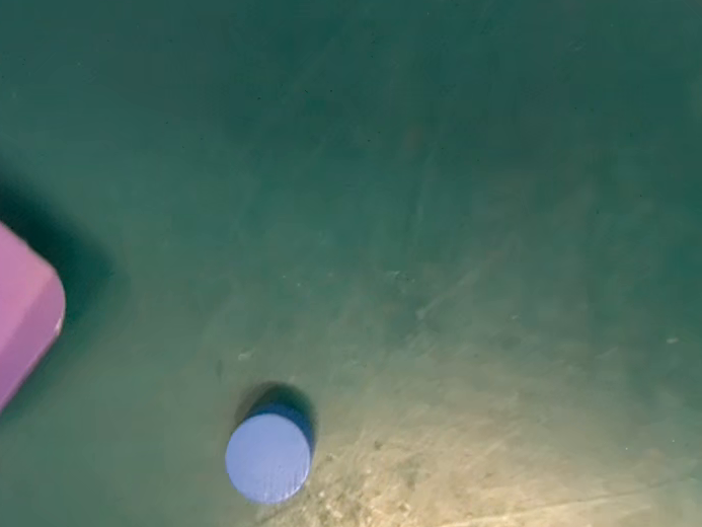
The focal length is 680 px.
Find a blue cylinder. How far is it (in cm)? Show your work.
Pixel: (267, 460)
Edges: (236, 489), (307, 418)
Size in pixels = √((307 − 236)² + (489 − 418)²) = 100 px
Actual size ≈ 3.4 cm
Distance = focal length × actual size ÷ size in pixels = 680 × 3.4 ÷ 100 = 23.1 cm
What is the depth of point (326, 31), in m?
0.245
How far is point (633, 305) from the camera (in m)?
0.254
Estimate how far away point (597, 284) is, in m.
0.253
